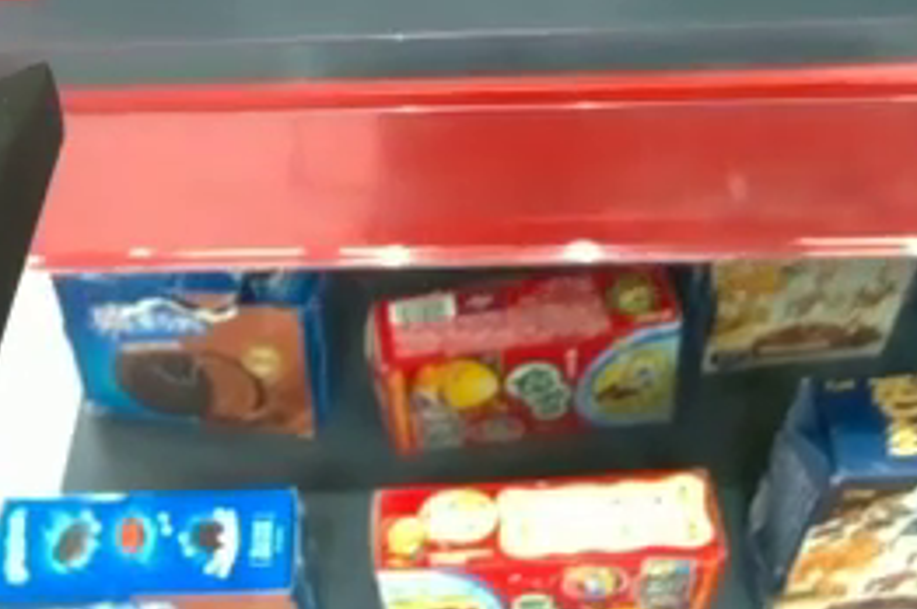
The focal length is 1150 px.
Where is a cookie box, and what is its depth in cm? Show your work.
Pixel: (544, 558)
Edges: (375, 568), (721, 551)
Span in pixels = sqrt((721 - 375)^2 + (568 - 551)^2) = 346 px
Physical span ≈ 14.9 cm
Distance from the camera = focal length * physical span / span in pixels = 1150 * 14.9 / 346 = 49.5 cm
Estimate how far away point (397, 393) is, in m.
0.569
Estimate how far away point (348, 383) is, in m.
0.638
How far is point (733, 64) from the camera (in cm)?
22.5
